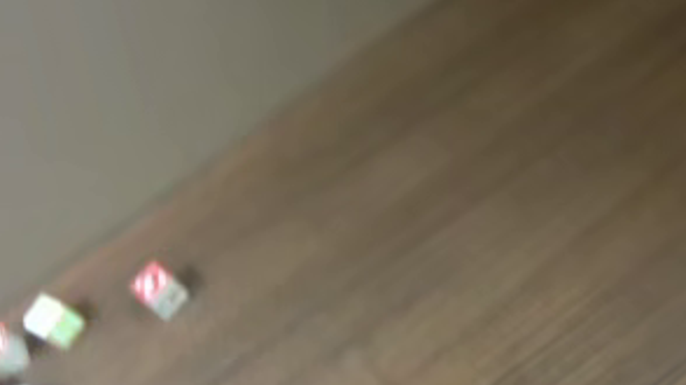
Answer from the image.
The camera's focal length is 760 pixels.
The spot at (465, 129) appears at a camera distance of 68 cm.
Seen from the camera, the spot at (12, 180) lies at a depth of 71 cm.
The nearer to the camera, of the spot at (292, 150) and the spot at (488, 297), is the spot at (488, 297).
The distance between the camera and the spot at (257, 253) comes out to 69 cm.
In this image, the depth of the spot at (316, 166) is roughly 73 cm.
